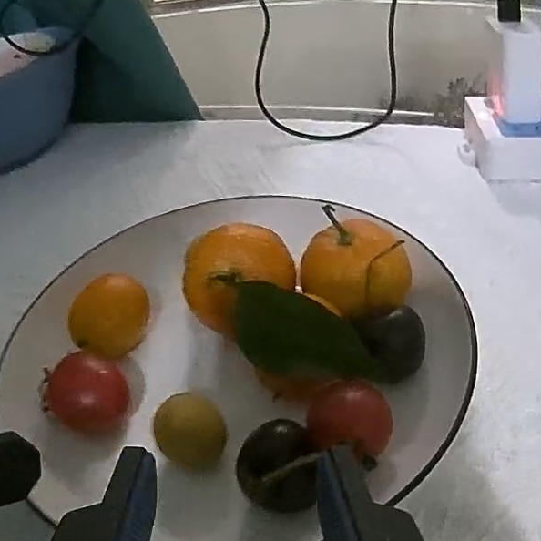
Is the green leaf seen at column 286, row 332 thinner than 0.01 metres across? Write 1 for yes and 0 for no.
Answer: 0
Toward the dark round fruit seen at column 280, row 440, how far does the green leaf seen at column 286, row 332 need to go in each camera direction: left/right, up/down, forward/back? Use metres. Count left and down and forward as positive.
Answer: [+0.002, +0.030, -0.012]
